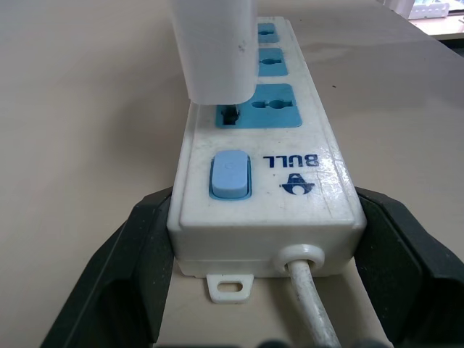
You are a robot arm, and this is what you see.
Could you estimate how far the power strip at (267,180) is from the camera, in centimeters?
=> It's about 8.8 cm away.
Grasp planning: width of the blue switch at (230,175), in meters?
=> 0.012 m
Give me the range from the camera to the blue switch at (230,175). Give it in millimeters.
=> The depth is 86 mm.
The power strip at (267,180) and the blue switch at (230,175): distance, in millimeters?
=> Somewhere around 12 mm.
